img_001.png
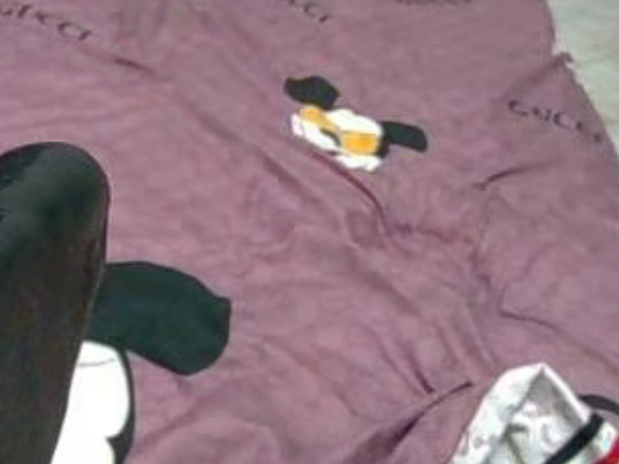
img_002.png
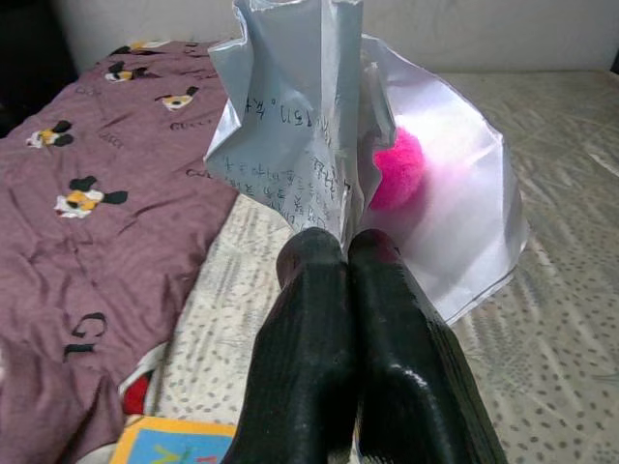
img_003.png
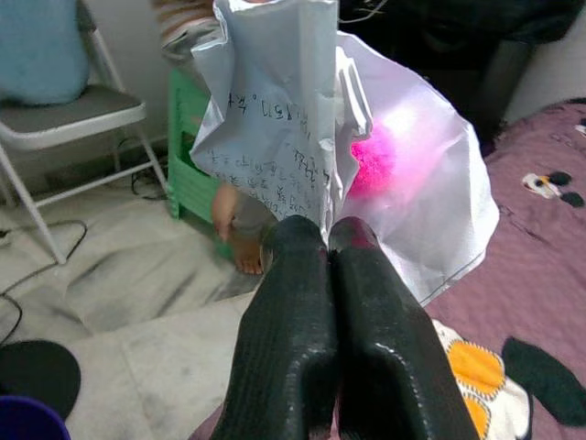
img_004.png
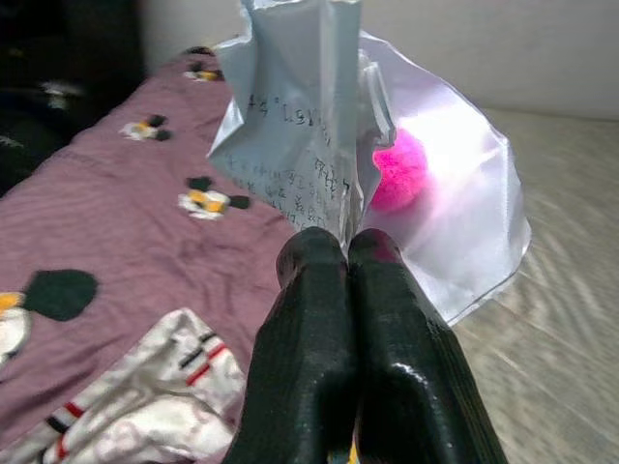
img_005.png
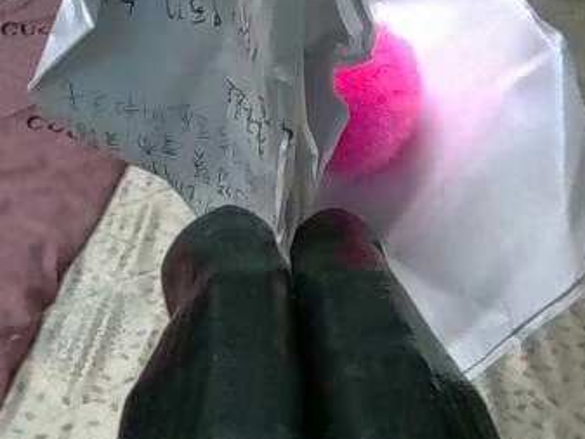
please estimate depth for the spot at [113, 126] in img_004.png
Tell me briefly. 36.2 inches or so.
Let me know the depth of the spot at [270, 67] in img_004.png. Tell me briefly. Approximately 4.8 inches.
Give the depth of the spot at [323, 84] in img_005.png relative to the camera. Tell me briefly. It's about 4.5 inches away.
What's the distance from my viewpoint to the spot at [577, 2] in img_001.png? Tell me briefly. Maybe 43.8 inches.
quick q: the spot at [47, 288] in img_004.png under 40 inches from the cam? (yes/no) Yes
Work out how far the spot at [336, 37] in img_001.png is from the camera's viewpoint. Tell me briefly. Maybe 33.3 inches.
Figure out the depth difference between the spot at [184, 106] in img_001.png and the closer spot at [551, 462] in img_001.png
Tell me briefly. The gap is 11.4 inches.
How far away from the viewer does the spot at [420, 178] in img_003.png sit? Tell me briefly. About 4.6 inches from the camera.
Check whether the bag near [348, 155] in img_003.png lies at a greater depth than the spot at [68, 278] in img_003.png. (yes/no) No
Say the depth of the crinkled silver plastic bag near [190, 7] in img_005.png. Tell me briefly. Looks like 4.8 inches.
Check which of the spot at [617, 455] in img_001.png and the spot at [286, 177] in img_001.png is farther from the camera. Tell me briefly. The spot at [286, 177] in img_001.png, by depth.
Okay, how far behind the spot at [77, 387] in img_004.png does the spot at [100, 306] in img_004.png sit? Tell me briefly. The spot at [100, 306] in img_004.png is farther by 5.7 inches.
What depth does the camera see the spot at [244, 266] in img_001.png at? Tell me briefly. Approximately 22.4 inches.
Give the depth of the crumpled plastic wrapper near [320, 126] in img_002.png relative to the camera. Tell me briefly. About 4.6 inches.
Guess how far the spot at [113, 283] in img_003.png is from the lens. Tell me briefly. Approximately 41.3 inches.
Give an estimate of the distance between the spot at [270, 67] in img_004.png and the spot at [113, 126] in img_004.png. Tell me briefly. I get 36.8 inches.
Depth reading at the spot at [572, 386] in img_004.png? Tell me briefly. It's about 19.2 inches away.
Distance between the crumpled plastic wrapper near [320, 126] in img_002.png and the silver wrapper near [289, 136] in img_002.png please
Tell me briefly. Looks like 0.6 inches.
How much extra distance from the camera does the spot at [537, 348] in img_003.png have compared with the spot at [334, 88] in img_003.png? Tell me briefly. 13.8 inches farther.
